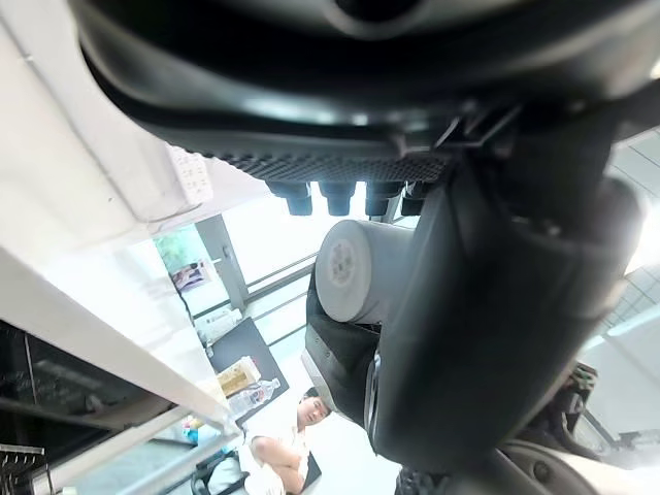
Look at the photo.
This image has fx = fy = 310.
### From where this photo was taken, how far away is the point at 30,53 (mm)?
498 millimetres

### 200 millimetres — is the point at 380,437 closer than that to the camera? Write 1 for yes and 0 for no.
1

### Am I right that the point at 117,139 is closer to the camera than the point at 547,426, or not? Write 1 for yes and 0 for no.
0

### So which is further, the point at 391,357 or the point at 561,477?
the point at 561,477

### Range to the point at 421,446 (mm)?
65 millimetres

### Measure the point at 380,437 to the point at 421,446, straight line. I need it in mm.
11 millimetres

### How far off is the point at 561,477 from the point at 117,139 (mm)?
899 millimetres

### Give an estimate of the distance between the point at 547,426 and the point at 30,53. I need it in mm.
839 millimetres

